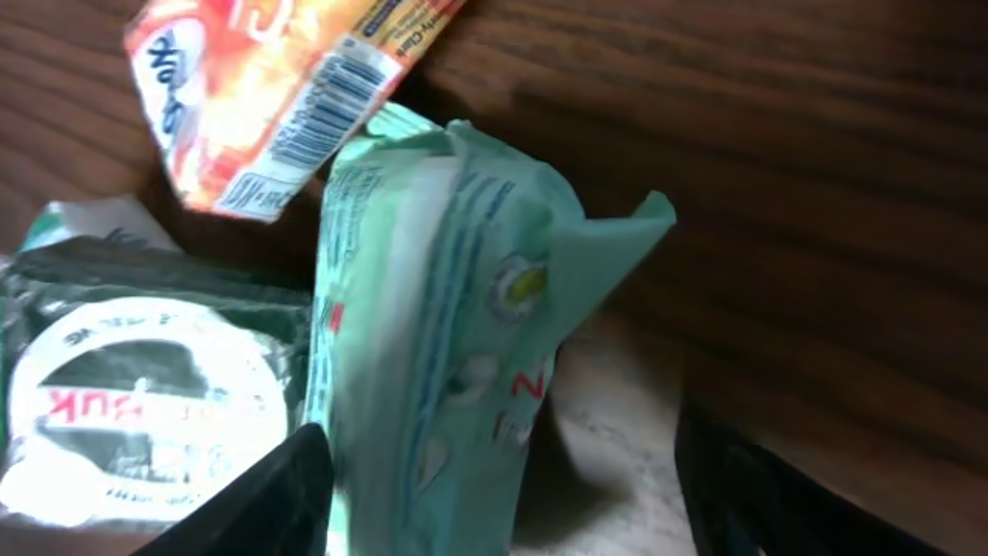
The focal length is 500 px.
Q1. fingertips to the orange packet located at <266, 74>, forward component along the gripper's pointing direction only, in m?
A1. 0.023 m.

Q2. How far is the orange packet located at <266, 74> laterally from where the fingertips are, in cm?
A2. Left: 4.0 cm.

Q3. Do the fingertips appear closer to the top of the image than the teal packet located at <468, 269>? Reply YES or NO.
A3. NO.

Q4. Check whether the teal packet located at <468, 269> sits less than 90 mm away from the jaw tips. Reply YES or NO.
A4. YES.

